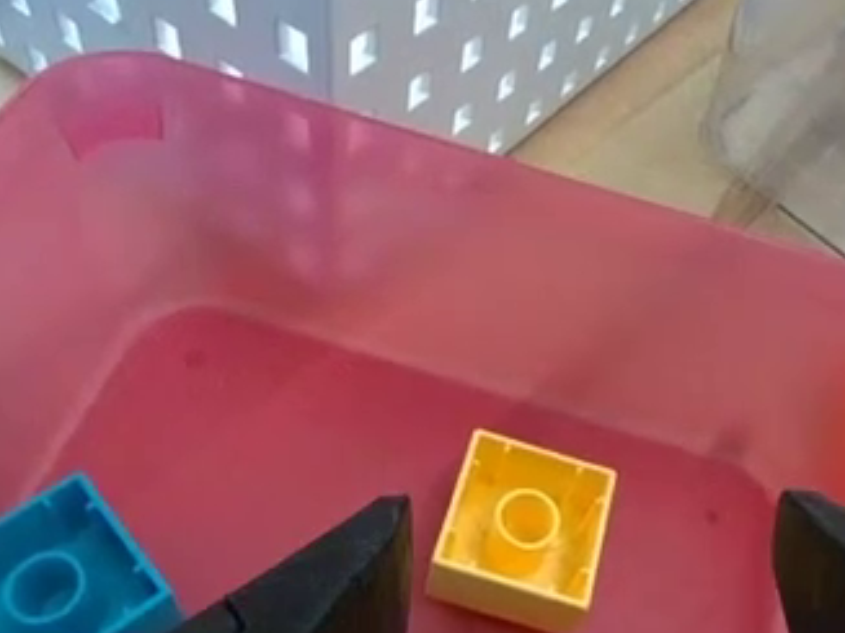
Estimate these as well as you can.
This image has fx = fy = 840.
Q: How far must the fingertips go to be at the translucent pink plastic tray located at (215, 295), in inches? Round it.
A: 5 in
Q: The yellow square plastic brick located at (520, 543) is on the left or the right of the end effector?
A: left
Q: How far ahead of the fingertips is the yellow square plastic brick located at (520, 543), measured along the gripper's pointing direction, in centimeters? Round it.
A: 5 cm
